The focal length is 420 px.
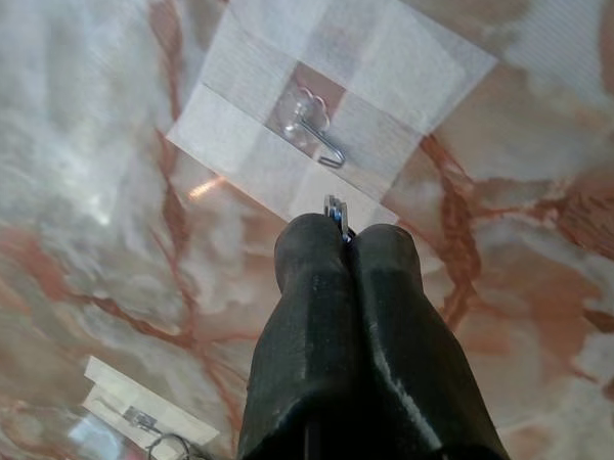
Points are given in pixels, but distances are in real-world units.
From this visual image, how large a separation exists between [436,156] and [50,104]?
7.51 inches

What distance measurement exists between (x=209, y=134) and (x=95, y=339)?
0.204 m

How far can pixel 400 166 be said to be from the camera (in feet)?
0.549

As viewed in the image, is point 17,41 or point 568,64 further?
point 17,41

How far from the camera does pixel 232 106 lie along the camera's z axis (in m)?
0.178

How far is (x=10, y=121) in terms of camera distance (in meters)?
0.224

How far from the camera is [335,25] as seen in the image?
0.487 feet

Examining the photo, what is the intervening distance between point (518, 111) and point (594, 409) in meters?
0.156

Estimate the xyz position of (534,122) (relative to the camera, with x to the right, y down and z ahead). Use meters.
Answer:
(0.081, -0.038, 0.143)

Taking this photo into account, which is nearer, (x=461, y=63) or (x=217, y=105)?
(x=461, y=63)

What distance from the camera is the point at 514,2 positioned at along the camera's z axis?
12.8 centimetres

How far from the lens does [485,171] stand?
0.516ft

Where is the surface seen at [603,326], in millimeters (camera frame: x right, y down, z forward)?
(129, 42, 174)

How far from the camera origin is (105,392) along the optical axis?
340mm

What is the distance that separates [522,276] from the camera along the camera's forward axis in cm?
17.5

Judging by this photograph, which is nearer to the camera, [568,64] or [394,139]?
[568,64]

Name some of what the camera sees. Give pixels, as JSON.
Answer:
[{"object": "key", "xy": [337, 212]}]

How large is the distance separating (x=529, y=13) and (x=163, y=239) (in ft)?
0.651
